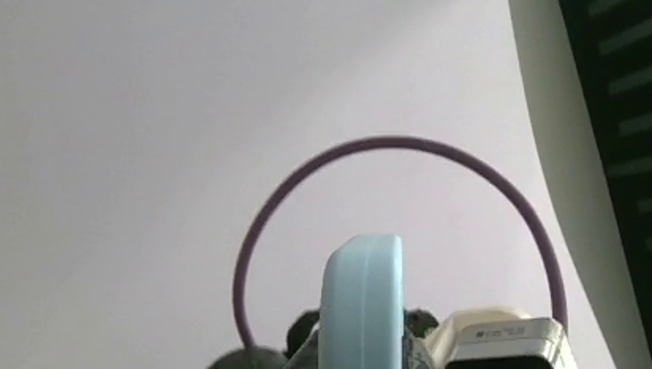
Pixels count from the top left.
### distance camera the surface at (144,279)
It's roughly 32.7 inches from the lens.

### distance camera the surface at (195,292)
It's roughly 33.1 inches from the lens.

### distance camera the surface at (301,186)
It's roughly 35.3 inches from the lens.

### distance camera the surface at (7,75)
It's roughly 32.9 inches from the lens.

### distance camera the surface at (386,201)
It's roughly 36.2 inches from the lens.

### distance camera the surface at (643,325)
It's roughly 99.9 inches from the lens.

